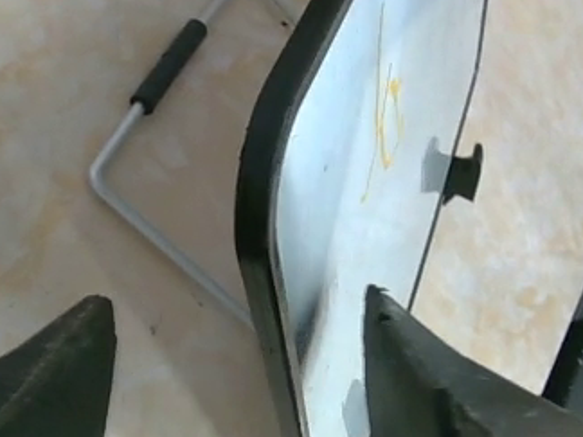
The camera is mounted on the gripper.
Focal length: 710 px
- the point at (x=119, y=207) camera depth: 25.4 centimetres
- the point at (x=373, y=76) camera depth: 15.5 centimetres
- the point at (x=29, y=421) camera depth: 8.7 centimetres
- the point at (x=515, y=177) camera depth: 48.0 centimetres
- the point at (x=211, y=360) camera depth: 26.6 centimetres
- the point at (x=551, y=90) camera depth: 55.7 centimetres
